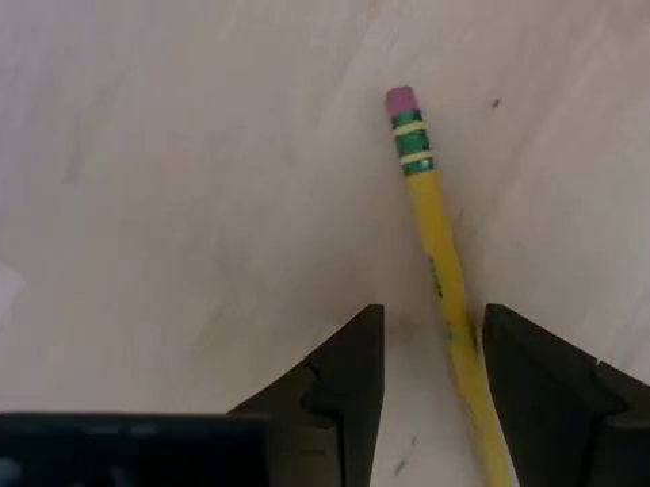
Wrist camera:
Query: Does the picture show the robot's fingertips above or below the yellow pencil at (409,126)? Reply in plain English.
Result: In the picture, the robot's fingertips are below the yellow pencil at (409,126).
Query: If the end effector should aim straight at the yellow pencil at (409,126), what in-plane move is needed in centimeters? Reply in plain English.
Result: Needs 0.4 cm left and 4.7 cm up to point at the yellow pencil at (409,126).
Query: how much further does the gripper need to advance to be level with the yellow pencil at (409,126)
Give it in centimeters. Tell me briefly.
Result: The yellow pencil at (409,126): 0.6 cm.
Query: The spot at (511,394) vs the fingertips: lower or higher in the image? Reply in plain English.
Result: The spot at (511,394) is lower in the image.
